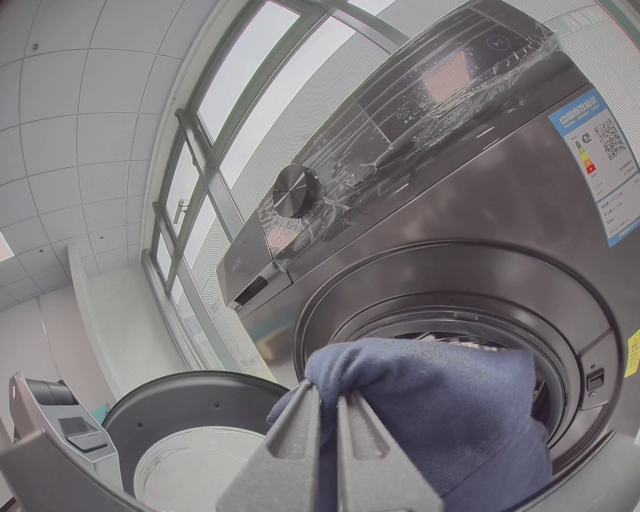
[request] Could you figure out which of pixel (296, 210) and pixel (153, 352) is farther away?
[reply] pixel (153, 352)
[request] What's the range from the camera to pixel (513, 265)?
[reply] 0.13 m
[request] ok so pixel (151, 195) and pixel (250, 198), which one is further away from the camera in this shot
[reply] pixel (151, 195)
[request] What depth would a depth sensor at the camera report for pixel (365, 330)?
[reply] 0.22 m
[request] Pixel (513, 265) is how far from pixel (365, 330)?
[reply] 0.16 m
